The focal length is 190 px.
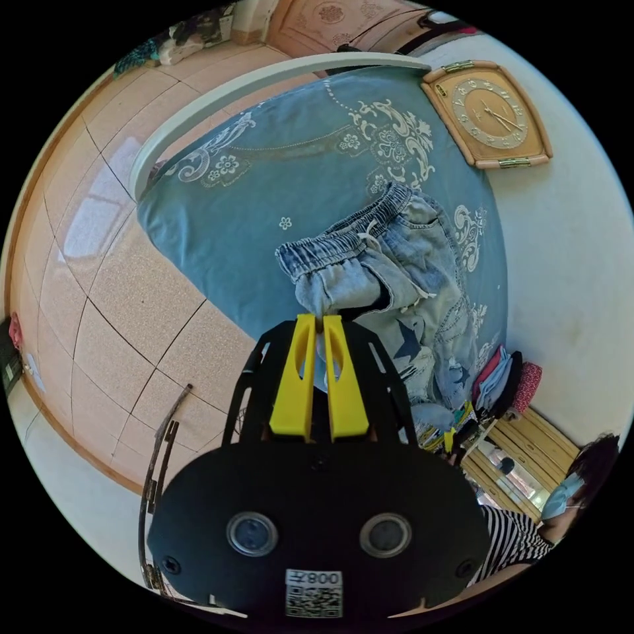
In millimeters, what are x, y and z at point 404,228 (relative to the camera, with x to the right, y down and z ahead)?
(195, -215, 368)

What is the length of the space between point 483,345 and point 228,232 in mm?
1259

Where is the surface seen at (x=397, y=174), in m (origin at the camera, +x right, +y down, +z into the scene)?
(0.188, -0.358, 0.339)

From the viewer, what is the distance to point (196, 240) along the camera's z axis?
26.3 cm

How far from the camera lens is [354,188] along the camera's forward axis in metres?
0.326

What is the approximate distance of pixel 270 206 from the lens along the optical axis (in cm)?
28.9

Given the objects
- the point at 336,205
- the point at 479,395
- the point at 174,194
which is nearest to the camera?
the point at 174,194

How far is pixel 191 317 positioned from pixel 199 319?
0.045 m

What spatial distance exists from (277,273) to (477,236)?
2.372ft

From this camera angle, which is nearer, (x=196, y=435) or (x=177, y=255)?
(x=177, y=255)

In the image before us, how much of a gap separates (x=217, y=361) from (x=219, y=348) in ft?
0.320

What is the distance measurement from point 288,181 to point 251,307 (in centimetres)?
25.0

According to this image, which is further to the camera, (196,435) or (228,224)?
(196,435)

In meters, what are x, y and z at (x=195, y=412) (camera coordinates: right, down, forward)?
(-0.915, 0.657, 1.098)

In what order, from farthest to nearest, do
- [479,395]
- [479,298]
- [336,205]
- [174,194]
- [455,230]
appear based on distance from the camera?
[479,395] > [479,298] > [455,230] > [336,205] > [174,194]

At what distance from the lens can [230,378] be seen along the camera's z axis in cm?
108.9

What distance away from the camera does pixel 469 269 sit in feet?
1.760

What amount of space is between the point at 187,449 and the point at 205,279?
6.021 ft

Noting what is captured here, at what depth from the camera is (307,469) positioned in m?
0.046

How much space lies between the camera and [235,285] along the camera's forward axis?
320mm

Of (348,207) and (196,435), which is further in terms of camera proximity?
(196,435)

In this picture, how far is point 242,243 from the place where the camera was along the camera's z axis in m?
0.296

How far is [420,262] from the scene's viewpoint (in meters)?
0.410
